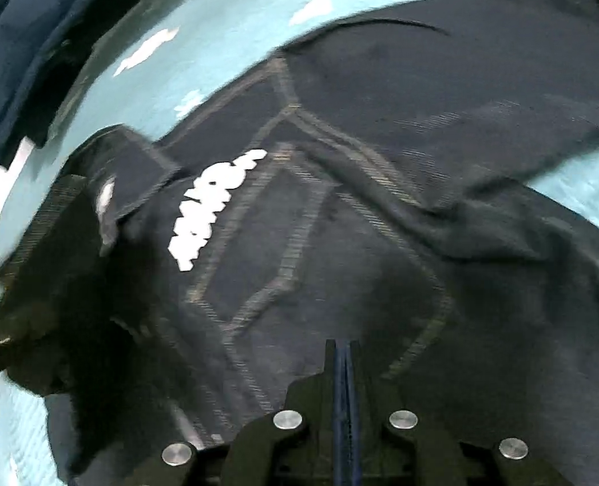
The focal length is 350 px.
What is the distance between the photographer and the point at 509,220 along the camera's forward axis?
0.136 meters

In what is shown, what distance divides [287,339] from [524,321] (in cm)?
12.9

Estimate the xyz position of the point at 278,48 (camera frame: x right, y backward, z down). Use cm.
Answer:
(-2.3, -28.9, -17.9)

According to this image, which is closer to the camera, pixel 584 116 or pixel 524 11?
pixel 584 116

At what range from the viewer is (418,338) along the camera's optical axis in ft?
0.510

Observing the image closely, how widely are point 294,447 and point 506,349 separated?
0.110 m

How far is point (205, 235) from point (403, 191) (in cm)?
13.5

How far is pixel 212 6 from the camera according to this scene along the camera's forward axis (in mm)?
432

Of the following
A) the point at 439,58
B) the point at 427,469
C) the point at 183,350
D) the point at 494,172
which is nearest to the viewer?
the point at 427,469

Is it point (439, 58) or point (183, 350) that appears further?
point (183, 350)

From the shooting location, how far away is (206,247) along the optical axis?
0.765ft

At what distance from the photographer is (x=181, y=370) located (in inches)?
9.34

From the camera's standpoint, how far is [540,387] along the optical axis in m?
0.117

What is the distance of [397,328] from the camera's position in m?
0.163

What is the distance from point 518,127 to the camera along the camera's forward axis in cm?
14.3

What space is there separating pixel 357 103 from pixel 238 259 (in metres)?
0.126

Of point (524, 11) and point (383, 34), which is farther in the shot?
point (383, 34)

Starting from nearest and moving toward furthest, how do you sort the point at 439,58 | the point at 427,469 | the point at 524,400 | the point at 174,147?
the point at 427,469
the point at 524,400
the point at 439,58
the point at 174,147

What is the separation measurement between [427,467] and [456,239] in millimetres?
114

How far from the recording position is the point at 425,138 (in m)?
0.166

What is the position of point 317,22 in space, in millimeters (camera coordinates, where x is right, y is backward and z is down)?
(12, -290, -212)

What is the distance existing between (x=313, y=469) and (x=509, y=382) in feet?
0.357

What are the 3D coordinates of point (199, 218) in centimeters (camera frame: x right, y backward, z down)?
(-6.9, -23.7, -1.7)
